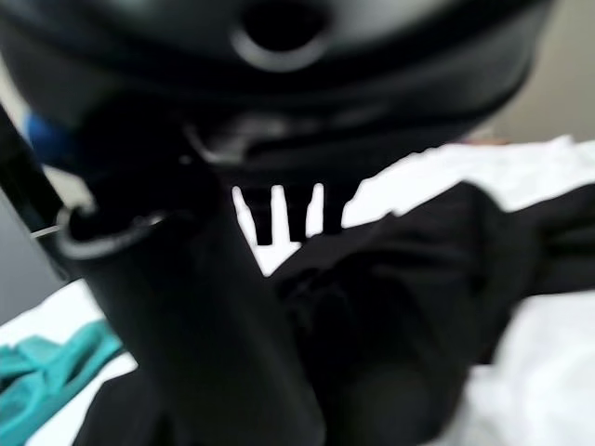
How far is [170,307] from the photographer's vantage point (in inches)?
2.52

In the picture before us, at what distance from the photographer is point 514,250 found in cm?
18.4

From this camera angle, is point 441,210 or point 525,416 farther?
point 441,210

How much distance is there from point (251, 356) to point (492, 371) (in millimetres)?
134

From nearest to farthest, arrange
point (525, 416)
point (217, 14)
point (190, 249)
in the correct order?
point (217, 14)
point (190, 249)
point (525, 416)

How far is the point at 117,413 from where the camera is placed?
152 millimetres

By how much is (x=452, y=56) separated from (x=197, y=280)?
2.63 inches

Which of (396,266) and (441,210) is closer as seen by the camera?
(396,266)

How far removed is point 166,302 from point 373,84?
0.062 meters

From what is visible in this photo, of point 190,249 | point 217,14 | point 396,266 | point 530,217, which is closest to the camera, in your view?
point 217,14

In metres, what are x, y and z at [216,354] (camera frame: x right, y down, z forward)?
(-0.021, 0.031, 0.072)

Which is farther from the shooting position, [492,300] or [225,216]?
[492,300]

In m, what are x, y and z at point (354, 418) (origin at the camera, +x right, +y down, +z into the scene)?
(0.026, 0.084, 0.127)

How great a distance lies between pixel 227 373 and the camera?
7.6cm

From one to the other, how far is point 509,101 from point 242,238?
0.071m

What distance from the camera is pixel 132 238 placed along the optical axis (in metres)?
0.059

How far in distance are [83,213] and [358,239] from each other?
7.72 inches

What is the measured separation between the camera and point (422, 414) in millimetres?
129

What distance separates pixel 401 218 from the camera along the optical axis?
21.4 cm

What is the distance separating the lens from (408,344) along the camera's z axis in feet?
0.475

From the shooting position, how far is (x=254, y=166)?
0.071 m

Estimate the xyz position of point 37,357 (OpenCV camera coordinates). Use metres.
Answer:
(-0.285, 0.138, 0.306)

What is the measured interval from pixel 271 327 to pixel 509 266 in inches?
6.75
